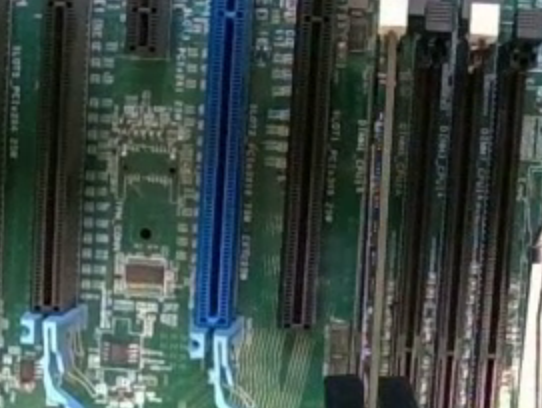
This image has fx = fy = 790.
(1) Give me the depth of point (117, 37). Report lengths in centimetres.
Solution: It's 19.8 centimetres away.
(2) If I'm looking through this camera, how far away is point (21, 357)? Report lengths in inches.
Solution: It's 8.2 inches away.
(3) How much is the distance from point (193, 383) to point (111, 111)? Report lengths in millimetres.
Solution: approx 73 millimetres
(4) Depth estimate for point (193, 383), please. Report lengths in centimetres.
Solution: The depth is 20.6 centimetres.
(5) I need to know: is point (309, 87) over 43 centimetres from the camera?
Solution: No.
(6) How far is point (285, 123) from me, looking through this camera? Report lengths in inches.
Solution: 7.8 inches from the camera.
